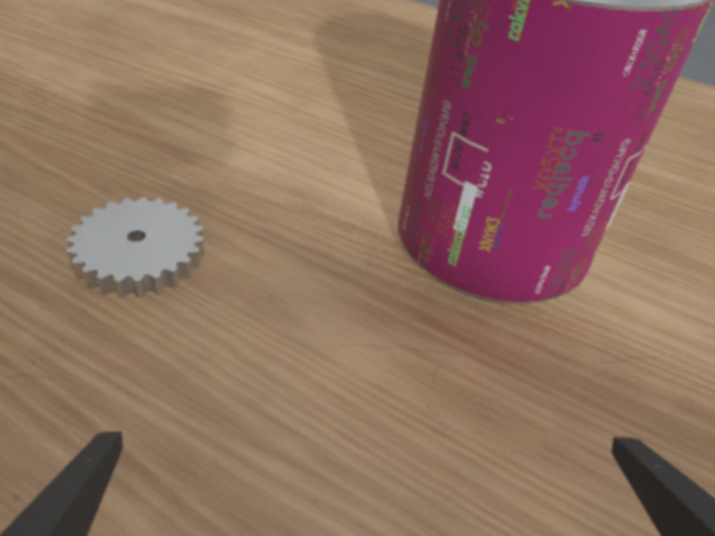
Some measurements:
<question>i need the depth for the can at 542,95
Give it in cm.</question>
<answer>18.0cm</answer>
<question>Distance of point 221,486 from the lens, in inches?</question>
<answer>6.7in</answer>
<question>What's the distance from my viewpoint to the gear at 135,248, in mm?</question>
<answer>224mm</answer>
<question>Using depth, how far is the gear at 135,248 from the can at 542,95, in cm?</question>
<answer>14.0cm</answer>
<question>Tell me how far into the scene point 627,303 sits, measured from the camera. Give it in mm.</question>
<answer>242mm</answer>
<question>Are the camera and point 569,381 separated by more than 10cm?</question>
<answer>yes</answer>
